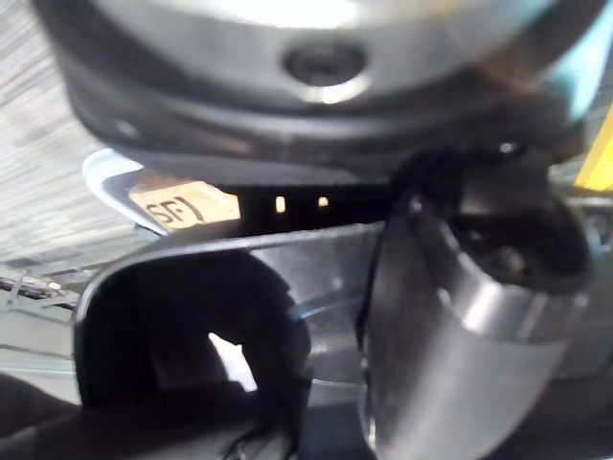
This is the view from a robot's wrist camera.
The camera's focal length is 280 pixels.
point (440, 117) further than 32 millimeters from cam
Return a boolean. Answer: true
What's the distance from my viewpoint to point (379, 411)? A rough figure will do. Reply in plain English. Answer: Looks like 59 millimeters.
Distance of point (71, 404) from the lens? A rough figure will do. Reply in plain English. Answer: 82 millimeters.
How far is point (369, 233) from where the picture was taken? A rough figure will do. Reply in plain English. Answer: Close to 72 millimeters.
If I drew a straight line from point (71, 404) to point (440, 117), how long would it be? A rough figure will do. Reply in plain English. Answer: Roughly 130 millimeters in a straight line.
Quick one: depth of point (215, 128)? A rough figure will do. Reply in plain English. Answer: Approximately 82 millimeters.
